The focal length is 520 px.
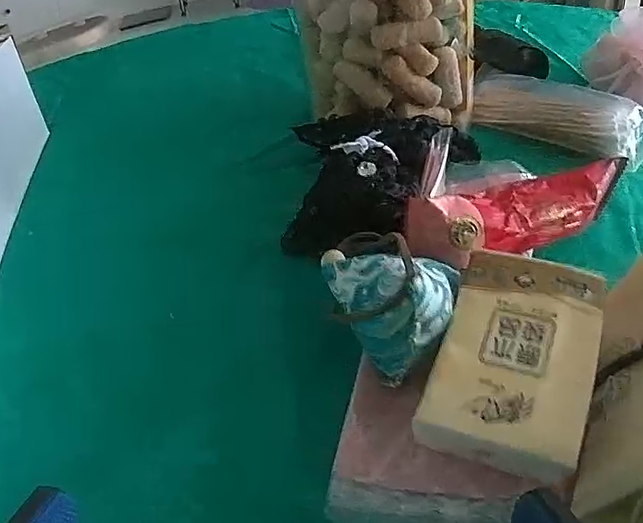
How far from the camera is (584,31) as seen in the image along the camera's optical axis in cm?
52.3

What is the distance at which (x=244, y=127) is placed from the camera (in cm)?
37.6

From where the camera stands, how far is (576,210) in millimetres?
220

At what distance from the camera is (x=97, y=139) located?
0.392 metres

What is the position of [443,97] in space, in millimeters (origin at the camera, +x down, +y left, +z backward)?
(-104, -76, -306)

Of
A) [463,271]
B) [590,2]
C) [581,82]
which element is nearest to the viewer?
[463,271]

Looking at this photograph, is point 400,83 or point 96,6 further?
point 96,6

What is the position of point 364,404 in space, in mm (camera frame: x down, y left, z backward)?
(53, -16, -185)

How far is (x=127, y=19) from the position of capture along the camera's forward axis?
2.405 m

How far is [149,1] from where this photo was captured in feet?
7.999

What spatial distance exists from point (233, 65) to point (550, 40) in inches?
13.31

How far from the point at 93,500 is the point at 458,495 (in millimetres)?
143

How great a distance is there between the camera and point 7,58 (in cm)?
32.3

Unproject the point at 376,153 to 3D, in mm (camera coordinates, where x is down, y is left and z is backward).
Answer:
(-54, -27, -251)

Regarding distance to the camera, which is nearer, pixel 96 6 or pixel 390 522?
pixel 390 522

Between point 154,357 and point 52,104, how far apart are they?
1.237ft

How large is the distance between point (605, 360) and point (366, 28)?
0.727 ft

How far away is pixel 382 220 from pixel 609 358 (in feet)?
0.375

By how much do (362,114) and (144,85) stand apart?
0.862 feet

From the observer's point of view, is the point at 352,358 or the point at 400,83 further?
the point at 400,83

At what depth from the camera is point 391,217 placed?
0.227m

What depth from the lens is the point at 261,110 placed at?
1.289ft

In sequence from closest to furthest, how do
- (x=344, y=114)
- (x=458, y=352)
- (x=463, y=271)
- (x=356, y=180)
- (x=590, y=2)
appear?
(x=458, y=352), (x=463, y=271), (x=356, y=180), (x=344, y=114), (x=590, y=2)
